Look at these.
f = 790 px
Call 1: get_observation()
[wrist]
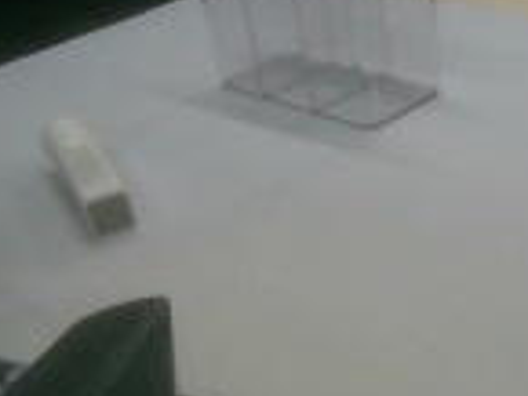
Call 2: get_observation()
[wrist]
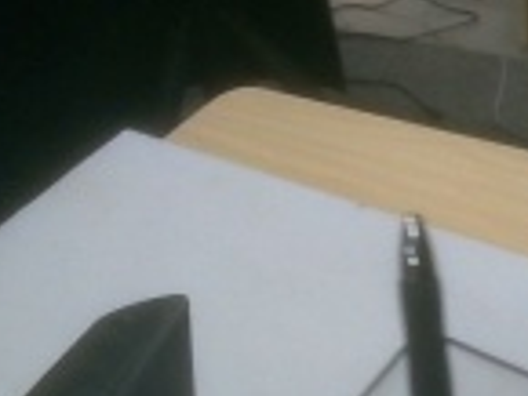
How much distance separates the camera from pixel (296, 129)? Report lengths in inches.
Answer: 21.1
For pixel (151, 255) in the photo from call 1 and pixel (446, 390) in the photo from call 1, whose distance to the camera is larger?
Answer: pixel (151, 255) in the photo from call 1
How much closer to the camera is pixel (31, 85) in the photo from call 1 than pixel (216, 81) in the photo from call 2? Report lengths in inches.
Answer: 39.1
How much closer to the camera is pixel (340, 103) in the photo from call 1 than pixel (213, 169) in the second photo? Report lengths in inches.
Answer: 2.5
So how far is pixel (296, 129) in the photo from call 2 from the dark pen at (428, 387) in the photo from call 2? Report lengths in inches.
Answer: 13.8
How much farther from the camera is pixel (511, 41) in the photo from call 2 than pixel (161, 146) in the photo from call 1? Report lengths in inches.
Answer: 54.6
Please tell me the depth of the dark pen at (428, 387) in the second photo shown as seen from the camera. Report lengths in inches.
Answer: 7.8
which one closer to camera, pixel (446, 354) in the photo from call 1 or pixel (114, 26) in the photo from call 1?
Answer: pixel (446, 354) in the photo from call 1
